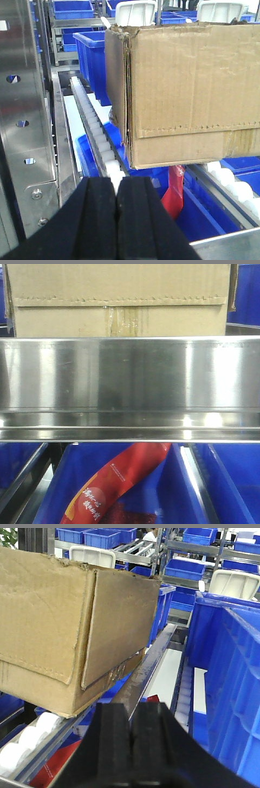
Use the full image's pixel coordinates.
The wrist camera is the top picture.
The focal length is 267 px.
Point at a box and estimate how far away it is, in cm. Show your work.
Position in the image: (204, 93)
Endpoints: (197, 23), (200, 162)
Apparent size = sqrt((200 - 197)^2 + (162 - 23)^2) = 139 px
Real size: about 19.3 cm
Depth = focal length * real size / apparent size = 267 * 19.3 / 139 = 37.1 cm
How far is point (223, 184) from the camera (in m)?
0.368
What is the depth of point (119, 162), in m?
0.418
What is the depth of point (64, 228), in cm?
7.7
